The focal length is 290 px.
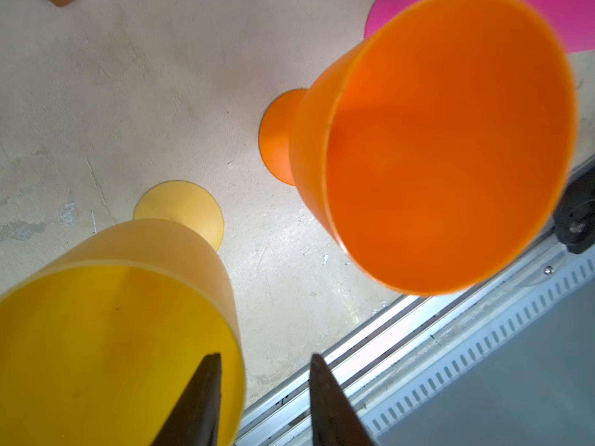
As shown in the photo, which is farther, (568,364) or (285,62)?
(568,364)

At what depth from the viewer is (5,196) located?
192 millimetres

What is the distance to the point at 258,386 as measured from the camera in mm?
300

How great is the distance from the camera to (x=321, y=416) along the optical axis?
83mm

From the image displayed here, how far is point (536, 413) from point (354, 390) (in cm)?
25.7

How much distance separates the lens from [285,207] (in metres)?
0.256

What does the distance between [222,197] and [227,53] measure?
0.350ft

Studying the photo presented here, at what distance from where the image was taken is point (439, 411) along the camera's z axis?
374 millimetres

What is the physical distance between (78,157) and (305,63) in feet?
0.630

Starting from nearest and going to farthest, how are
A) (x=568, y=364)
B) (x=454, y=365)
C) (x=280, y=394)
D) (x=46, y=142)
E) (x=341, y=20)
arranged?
(x=46, y=142) < (x=341, y=20) < (x=280, y=394) < (x=454, y=365) < (x=568, y=364)

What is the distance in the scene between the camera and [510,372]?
38.8 cm

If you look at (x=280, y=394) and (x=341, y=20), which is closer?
(x=341, y=20)

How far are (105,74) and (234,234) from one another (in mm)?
152

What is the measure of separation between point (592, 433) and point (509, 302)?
0.255 metres

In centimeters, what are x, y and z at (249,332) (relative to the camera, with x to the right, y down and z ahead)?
(-5.0, 9.9, 28.0)

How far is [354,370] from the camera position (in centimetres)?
32.9

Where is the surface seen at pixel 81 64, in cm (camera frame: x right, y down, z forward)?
(-15.7, -10.8, 18.4)

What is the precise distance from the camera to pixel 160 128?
8.27 inches

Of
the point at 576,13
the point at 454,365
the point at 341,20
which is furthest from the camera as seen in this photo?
the point at 454,365

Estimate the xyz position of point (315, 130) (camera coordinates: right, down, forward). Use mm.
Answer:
(5, -26, 87)

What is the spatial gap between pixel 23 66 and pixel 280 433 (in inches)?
15.52

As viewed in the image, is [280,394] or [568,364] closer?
[280,394]

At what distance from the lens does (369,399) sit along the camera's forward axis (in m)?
0.340
